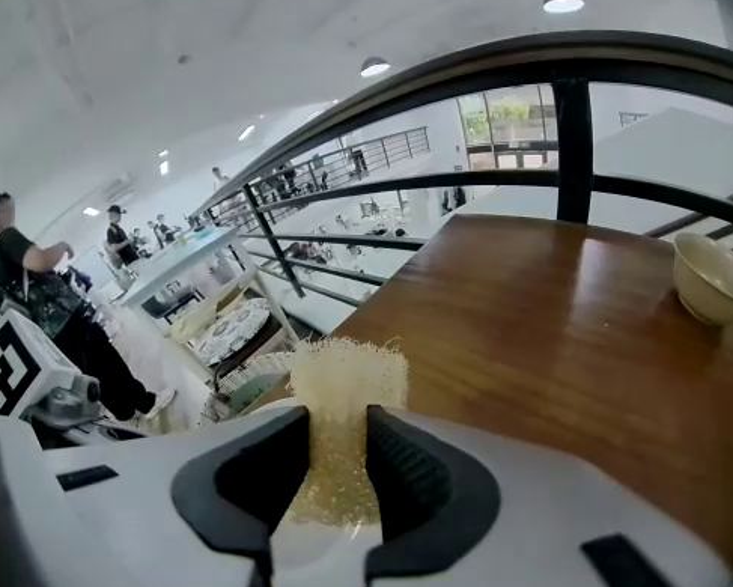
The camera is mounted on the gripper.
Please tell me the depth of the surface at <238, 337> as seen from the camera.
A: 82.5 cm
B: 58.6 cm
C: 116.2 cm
A
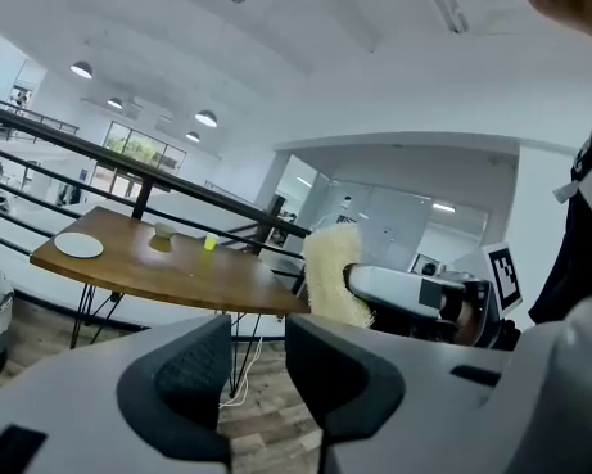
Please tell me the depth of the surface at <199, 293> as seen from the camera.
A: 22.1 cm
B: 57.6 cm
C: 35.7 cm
B
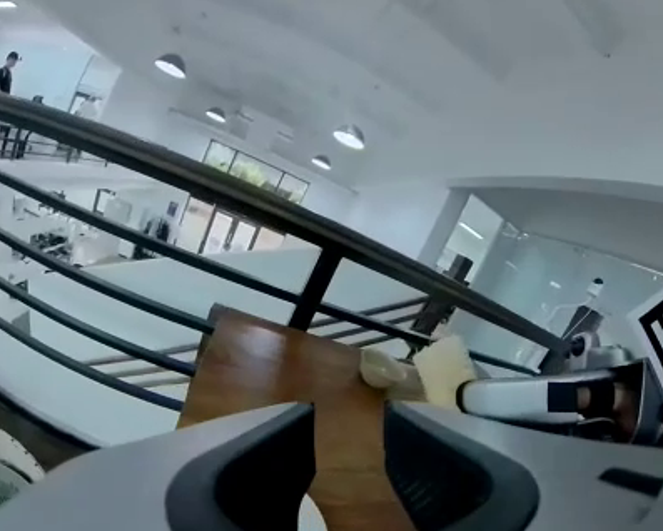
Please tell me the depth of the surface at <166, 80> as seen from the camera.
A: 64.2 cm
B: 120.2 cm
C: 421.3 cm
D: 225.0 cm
C
